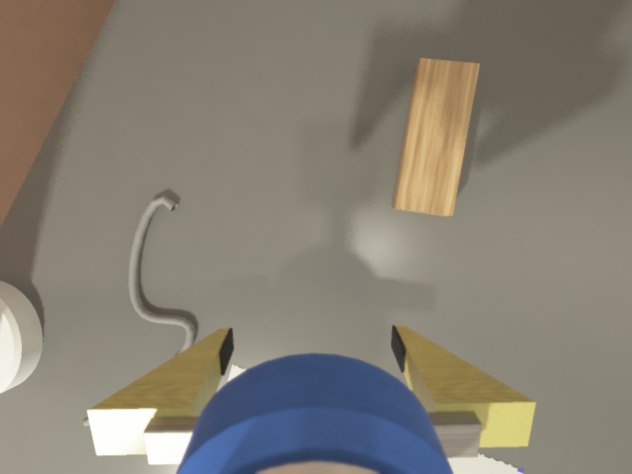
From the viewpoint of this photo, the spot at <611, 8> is 209 mm away.
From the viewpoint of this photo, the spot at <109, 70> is 252 mm away.
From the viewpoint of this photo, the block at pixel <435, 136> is 206 mm away.
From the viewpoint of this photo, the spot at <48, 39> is 378 mm away.
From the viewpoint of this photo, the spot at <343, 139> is 233 mm away.
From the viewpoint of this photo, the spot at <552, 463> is 228 mm away.
